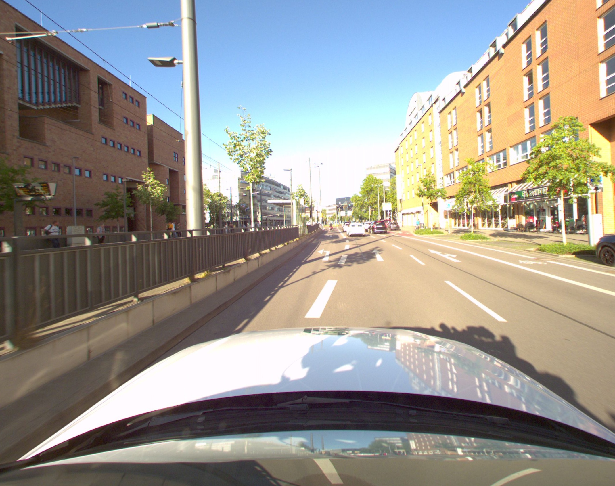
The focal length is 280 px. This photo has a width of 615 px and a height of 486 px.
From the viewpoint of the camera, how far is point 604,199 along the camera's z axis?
664 inches

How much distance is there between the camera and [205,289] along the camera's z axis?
5.72 metres

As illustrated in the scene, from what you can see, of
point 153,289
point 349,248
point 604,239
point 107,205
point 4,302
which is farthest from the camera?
point 107,205

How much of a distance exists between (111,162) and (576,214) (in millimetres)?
47850

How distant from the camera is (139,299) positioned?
414 centimetres

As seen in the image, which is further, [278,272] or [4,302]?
[278,272]

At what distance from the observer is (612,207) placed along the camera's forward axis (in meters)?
16.8

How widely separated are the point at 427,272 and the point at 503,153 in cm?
2857

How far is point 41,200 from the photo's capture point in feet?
43.8

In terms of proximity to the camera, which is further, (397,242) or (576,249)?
(397,242)

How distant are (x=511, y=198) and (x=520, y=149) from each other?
14.1 feet

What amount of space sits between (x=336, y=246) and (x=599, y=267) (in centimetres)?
1223

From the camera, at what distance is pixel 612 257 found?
8815mm

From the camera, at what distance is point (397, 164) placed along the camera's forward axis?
6891 centimetres

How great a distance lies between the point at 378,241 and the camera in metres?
22.0

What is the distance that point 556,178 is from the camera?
12396 mm

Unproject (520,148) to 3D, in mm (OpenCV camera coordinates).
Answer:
(19183, -8317, 23394)

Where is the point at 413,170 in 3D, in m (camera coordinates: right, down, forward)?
(22.06, -14.74, 55.59)

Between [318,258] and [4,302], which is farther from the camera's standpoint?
[318,258]

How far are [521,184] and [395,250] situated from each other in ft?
58.3

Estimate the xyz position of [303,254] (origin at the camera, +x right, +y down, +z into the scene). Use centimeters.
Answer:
(-15, 55, 1371)

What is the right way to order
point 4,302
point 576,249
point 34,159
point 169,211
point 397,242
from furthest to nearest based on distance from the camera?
point 169,211, point 34,159, point 397,242, point 576,249, point 4,302

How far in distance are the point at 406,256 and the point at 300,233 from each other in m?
9.85
